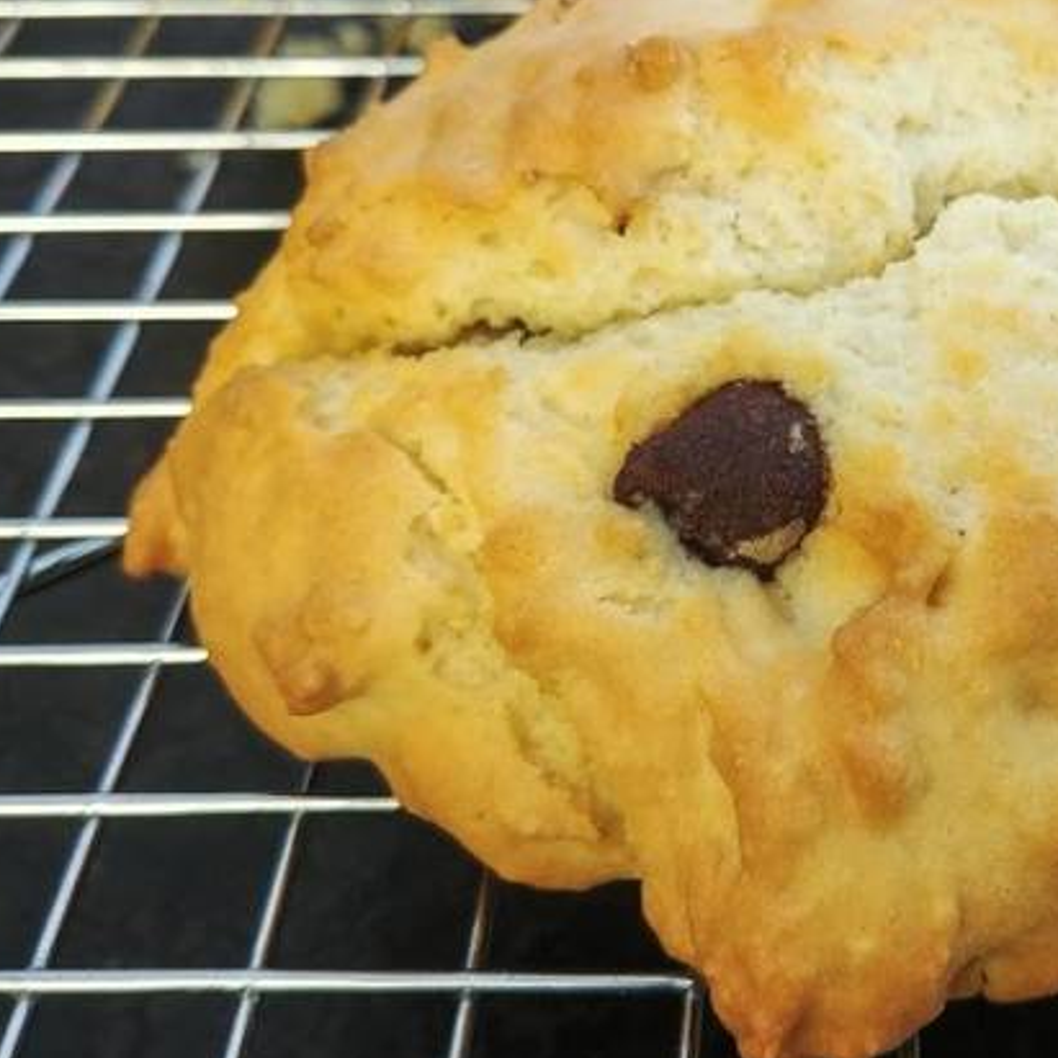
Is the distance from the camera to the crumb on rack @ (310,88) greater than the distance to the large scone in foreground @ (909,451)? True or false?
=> true
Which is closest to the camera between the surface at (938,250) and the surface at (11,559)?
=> the surface at (938,250)
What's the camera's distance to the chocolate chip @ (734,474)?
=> 15.0 cm
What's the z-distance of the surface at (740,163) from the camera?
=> 16.4 cm
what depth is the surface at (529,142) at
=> 16.4 cm
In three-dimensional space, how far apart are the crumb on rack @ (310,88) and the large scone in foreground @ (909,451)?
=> 8.6 cm
